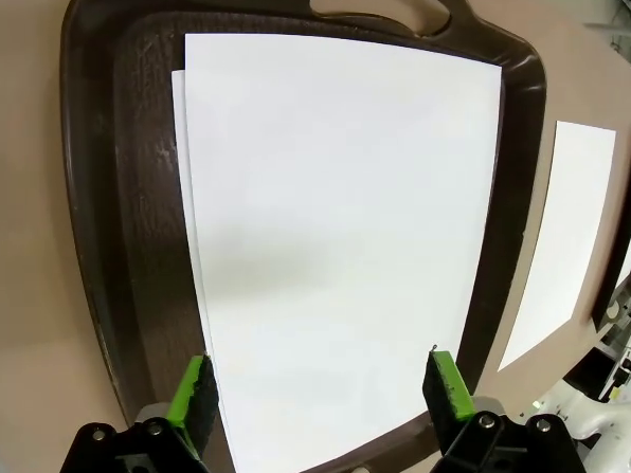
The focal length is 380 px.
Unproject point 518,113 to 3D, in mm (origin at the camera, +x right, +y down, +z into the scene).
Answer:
(149, -90, 244)

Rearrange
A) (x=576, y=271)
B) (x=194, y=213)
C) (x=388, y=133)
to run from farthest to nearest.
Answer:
(x=576, y=271) > (x=388, y=133) > (x=194, y=213)

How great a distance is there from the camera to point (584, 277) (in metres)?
0.483

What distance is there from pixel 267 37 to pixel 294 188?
7.2 centimetres

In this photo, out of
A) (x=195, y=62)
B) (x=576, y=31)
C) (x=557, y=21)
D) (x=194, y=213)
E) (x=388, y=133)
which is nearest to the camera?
(x=195, y=62)

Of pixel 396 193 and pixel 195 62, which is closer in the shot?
pixel 195 62

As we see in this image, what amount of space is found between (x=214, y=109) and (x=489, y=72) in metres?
0.186

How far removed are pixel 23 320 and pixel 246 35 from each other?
0.539 feet

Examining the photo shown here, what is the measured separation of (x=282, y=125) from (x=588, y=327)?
0.746 metres

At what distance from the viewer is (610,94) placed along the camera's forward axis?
357 millimetres

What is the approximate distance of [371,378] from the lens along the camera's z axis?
0.269m

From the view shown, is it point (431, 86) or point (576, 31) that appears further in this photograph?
point (576, 31)

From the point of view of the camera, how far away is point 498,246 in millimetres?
280

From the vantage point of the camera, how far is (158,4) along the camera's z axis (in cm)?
11.9

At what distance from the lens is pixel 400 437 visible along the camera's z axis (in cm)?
33.6

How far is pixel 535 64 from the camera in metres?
0.218

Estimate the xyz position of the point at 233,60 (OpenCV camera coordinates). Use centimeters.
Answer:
(-3.4, -7.4, 14.7)

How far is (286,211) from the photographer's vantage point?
18.5 centimetres

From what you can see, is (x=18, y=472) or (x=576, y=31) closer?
(x=18, y=472)

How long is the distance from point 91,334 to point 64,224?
0.058 metres

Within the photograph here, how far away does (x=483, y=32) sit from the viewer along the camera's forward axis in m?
0.190

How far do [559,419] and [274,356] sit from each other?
0.521 ft

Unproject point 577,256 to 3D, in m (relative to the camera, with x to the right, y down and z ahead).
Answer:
(0.353, 0.026, 0.431)
